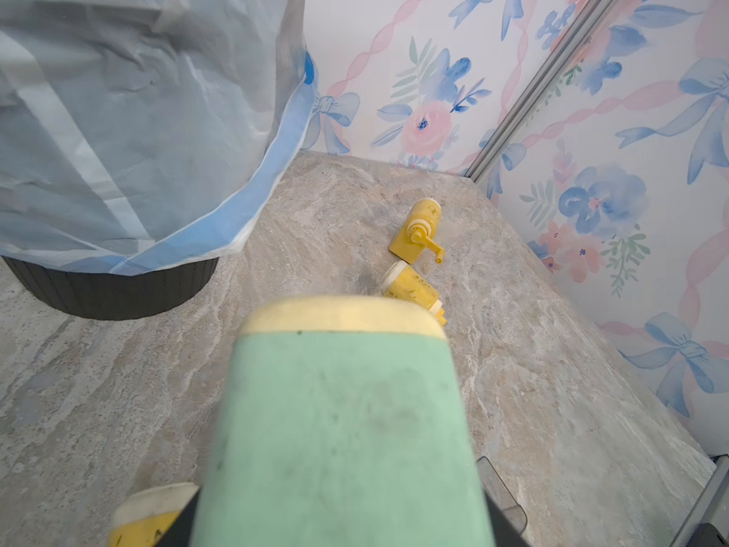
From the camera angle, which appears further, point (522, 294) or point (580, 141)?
point (580, 141)

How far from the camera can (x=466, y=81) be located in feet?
2.277

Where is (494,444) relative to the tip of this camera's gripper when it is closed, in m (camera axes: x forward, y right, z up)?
(0.283, 0.162, -0.139)

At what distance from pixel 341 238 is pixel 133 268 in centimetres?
33.0

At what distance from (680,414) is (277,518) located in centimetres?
85.2

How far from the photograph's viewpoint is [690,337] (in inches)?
23.76

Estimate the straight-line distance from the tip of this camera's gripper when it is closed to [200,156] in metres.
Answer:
0.158

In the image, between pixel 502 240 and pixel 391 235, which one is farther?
pixel 502 240

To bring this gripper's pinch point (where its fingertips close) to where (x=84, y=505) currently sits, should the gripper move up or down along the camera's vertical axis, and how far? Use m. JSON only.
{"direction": "down", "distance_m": 0.097}

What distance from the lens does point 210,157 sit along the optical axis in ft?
0.544

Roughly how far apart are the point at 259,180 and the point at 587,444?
1.745 ft

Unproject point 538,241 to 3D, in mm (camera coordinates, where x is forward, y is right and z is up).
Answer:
(808, 432, 73)

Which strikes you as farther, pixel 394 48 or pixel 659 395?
pixel 659 395

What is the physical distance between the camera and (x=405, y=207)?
2.071 ft

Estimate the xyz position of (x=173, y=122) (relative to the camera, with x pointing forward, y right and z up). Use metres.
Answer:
(0.153, -0.100, 0.074)

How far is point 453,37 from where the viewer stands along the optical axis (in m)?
0.608

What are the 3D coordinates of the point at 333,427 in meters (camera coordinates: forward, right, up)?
(0.058, -0.006, -0.028)

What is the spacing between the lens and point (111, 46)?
119 mm

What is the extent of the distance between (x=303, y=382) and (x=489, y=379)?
1.429 ft

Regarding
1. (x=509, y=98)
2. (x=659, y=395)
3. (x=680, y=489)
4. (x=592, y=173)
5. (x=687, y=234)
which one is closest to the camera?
(x=680, y=489)

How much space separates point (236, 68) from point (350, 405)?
0.154 meters

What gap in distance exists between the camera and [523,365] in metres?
0.489

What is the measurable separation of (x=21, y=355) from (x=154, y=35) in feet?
0.854

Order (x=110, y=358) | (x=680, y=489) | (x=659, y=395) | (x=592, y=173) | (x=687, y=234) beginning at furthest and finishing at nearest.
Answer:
1. (x=592, y=173)
2. (x=659, y=395)
3. (x=687, y=234)
4. (x=680, y=489)
5. (x=110, y=358)

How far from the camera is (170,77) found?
5.54 inches

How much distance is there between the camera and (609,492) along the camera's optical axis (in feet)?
1.354

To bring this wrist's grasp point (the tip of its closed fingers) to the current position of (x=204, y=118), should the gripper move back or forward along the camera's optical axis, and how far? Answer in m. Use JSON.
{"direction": "forward", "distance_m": 0.061}
